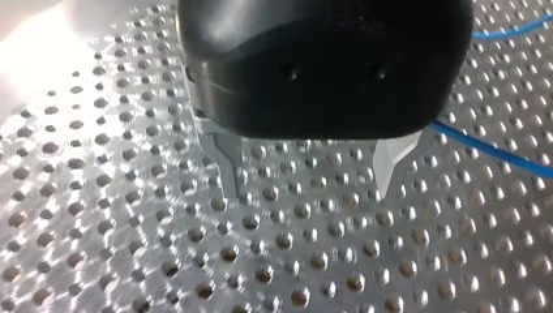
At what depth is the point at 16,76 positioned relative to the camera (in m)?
0.253

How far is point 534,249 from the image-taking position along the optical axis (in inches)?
8.31

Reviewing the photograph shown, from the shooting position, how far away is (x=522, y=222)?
220 mm

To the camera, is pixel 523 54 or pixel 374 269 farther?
pixel 523 54

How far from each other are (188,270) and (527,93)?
25.3 centimetres

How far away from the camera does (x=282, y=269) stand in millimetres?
196

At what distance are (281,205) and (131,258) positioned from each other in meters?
0.080

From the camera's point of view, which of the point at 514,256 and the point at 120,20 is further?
the point at 120,20

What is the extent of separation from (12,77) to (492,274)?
11.98 inches

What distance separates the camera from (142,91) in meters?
0.254

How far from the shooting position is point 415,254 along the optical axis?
20.5 centimetres

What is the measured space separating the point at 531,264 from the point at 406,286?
0.229 ft

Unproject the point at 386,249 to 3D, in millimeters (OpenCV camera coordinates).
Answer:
(55, 42, 206)

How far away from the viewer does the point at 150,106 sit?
0.248m

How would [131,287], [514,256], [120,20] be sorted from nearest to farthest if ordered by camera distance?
[131,287], [514,256], [120,20]

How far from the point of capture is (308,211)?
21.5 centimetres

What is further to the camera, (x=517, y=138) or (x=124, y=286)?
(x=517, y=138)

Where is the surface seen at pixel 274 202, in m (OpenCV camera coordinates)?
(-0.004, 0.019, 0.217)

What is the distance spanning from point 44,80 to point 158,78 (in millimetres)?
70

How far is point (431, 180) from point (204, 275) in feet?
0.453

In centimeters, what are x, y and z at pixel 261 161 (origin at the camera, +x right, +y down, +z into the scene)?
(-1.1, -0.5, 23.1)

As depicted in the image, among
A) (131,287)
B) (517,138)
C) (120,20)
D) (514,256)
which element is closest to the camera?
(131,287)

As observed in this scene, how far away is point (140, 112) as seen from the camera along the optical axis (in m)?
0.245
